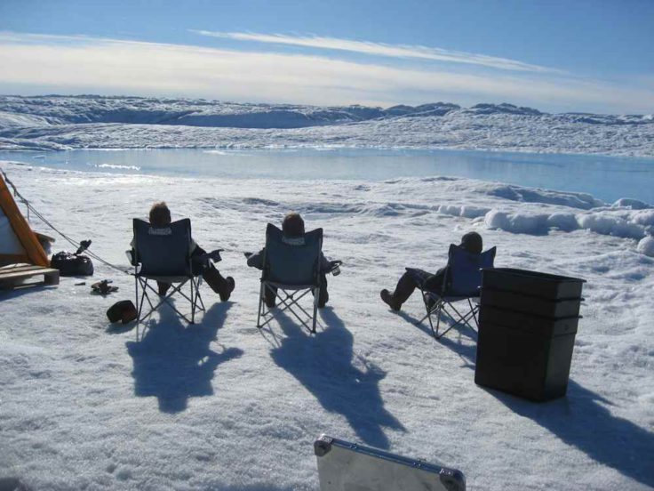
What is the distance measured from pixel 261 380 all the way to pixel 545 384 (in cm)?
176

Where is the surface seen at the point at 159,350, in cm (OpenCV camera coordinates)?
(-118, 74, 475)

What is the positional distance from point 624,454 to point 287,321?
9.42 feet

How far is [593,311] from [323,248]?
4.12 m

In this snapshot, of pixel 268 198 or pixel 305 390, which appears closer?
pixel 305 390

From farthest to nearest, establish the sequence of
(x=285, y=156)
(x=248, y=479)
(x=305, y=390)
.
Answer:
(x=285, y=156) → (x=305, y=390) → (x=248, y=479)

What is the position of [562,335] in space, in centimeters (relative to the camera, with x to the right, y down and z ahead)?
(144, 55, 414)

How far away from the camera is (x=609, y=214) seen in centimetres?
1240

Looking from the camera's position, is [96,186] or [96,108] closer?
[96,186]

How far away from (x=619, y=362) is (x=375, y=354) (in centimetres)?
193

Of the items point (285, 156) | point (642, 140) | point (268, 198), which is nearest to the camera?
point (268, 198)

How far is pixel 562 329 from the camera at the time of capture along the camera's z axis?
412cm

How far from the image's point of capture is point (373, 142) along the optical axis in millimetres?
62344

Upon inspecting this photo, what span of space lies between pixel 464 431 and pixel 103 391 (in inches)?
81.1

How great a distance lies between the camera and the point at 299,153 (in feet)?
160

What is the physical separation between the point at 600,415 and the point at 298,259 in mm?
2440

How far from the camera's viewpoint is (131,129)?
65125 millimetres

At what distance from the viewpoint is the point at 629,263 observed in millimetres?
9070

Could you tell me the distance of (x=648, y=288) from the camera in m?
7.80

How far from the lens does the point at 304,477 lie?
3.16m

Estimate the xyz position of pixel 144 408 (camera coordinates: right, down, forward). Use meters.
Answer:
(-0.99, 0.88, 3.64)

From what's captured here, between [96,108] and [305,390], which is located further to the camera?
[96,108]

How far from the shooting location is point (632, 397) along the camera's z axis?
14.8 ft
